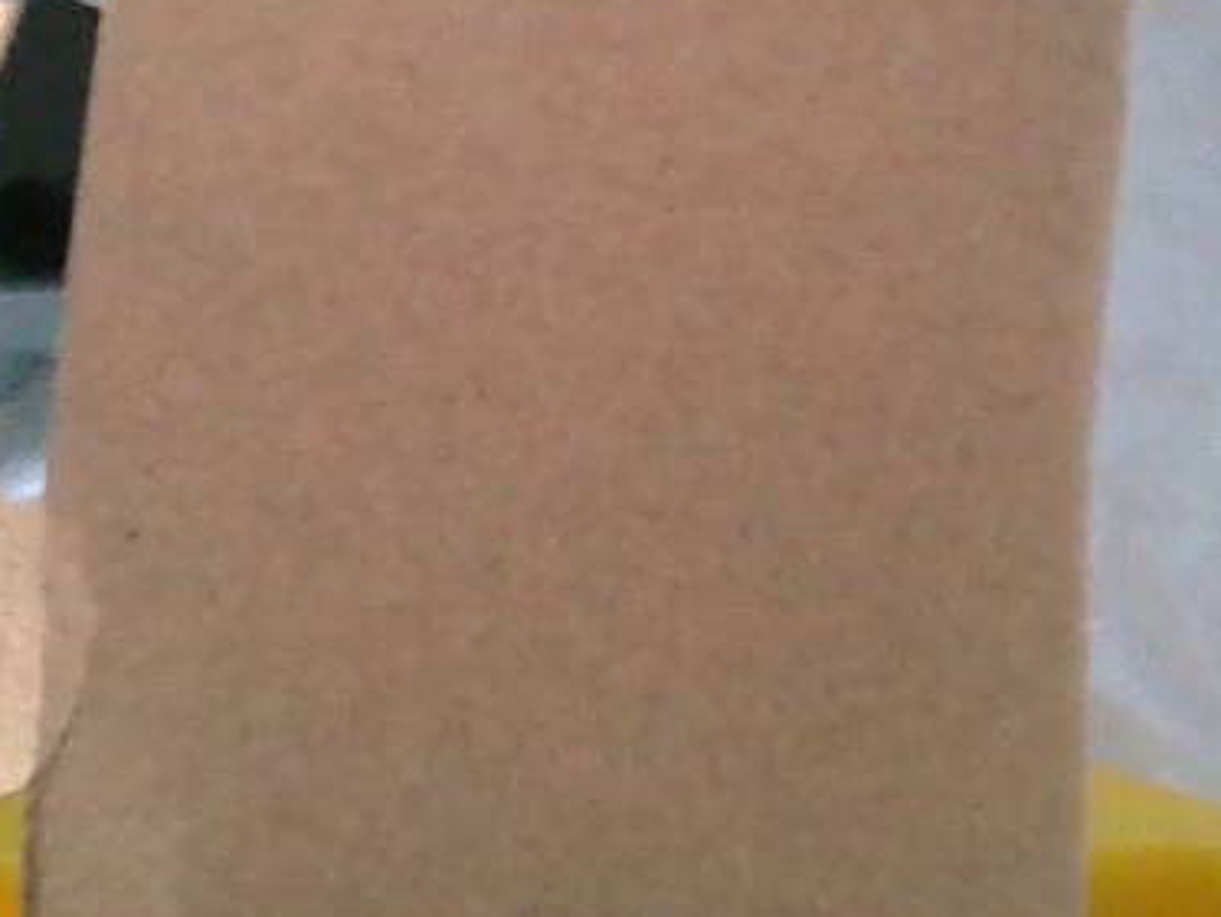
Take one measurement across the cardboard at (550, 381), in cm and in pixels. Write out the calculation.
Physical span ≈ 3.9 cm
Endpoints: (65, 356), (1088, 410)
Span in the image = sqrt((1088 - 65)^2 + (410 - 356)^2) = 1024 px
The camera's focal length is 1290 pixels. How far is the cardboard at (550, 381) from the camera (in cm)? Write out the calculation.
Depth = focal length * physical span / span in the image = 1290 * 3.9 / 1024 = 4.9 cm
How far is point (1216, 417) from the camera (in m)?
0.203
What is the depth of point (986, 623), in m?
0.048
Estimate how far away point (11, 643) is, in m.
0.209
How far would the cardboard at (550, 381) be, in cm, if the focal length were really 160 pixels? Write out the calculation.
Depth = focal length * physical span / span in the image = 160 * 3.9 / 1024 = 0.6 cm
